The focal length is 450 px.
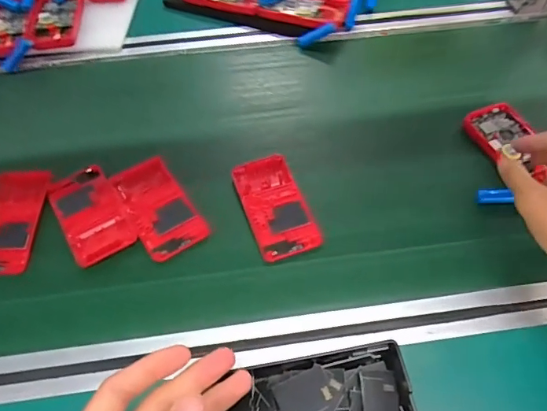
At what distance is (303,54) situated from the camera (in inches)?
24.86

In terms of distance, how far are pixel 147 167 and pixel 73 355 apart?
212 mm

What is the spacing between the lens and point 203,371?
0.919 ft

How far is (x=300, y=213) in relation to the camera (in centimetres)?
47.0

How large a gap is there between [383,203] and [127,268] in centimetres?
32.8

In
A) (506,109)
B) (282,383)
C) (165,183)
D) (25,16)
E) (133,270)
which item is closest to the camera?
(282,383)

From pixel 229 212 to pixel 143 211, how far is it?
92 millimetres

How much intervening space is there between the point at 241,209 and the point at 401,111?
0.855 feet

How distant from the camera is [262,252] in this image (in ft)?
1.49

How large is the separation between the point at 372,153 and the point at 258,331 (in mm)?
294

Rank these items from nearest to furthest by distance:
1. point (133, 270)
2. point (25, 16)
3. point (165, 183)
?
point (133, 270) → point (165, 183) → point (25, 16)

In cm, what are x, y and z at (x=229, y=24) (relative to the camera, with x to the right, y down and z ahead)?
(-6.9, -28.3, 70.3)

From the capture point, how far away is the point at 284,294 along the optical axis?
0.45 metres

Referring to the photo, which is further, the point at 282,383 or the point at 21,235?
the point at 21,235

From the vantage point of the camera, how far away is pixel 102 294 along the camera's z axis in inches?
17.17

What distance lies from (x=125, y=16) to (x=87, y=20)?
5.4 centimetres

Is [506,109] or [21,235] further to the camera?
[506,109]

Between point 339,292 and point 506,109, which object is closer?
point 339,292

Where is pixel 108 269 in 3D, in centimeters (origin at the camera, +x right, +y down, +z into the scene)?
(-16.4, 6.4, 44.8)

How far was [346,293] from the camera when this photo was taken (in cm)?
44.8

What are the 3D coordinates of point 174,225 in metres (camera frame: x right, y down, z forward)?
(-0.103, 0.021, 0.466)

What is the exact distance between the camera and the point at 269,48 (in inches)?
25.39

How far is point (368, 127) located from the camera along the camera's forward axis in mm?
592
